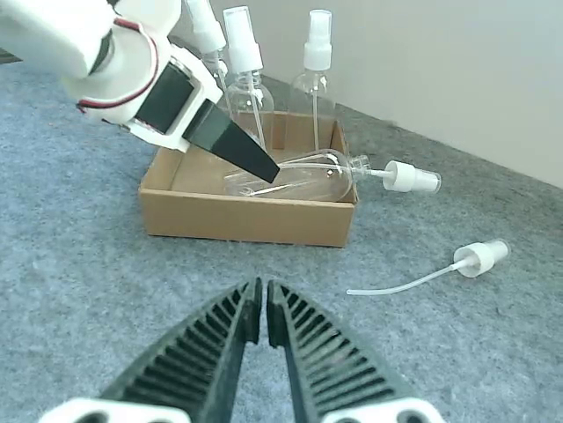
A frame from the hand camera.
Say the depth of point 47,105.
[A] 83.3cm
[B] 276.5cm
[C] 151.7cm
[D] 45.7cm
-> [D]
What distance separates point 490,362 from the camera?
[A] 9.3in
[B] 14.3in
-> [A]
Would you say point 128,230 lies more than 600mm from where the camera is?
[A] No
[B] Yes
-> [A]
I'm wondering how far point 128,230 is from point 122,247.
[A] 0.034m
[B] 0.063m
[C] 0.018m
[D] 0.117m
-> [C]
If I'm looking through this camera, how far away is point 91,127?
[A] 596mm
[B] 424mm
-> [B]
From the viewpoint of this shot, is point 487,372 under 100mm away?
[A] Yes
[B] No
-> [B]
